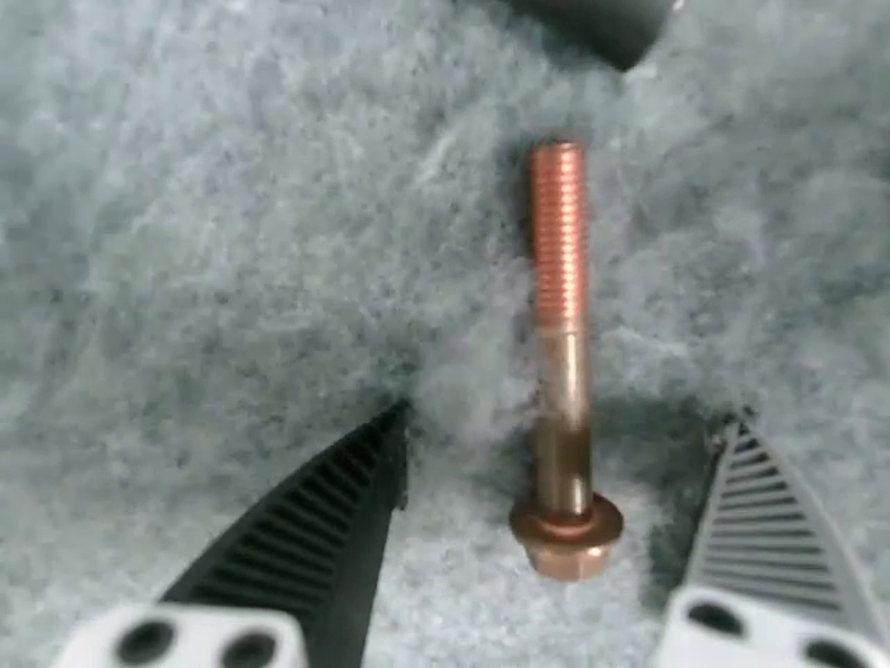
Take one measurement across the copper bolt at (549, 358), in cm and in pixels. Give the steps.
Real span ≈ 6.7 cm
Endpoints: (531, 185), (572, 580)
Apparent span = √((572 - 531)² + (580 - 185)²) = 397 px
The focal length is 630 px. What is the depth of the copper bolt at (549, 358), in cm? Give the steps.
Distance = focal length · real span / apparent span = 630 · 6.7 / 397 = 10.6 cm
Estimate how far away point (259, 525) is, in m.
0.093
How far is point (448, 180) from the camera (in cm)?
10.0
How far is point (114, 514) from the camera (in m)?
0.125
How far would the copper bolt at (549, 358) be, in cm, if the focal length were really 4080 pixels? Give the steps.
Distance = focal length · real span / apparent span = 4080 · 6.7 / 397 = 68.9 cm
